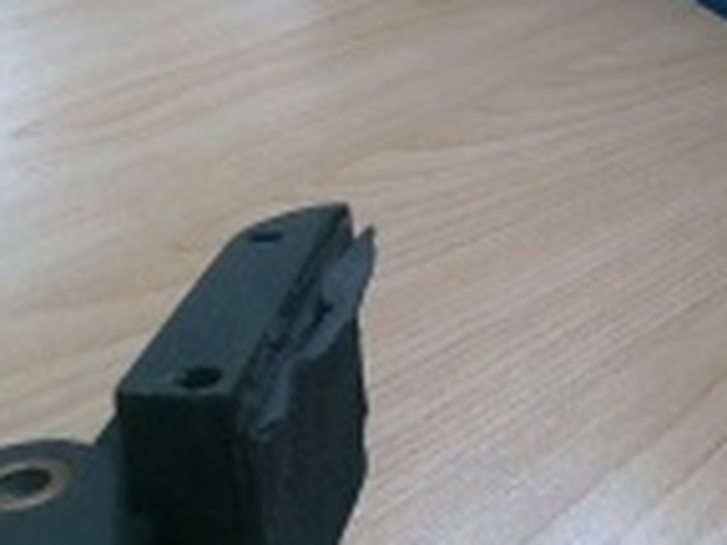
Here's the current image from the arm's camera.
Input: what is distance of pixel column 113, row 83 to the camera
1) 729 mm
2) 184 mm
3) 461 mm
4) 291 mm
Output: 4
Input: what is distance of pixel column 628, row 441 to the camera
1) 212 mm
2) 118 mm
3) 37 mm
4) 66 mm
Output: 1
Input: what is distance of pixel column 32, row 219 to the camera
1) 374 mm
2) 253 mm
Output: 2
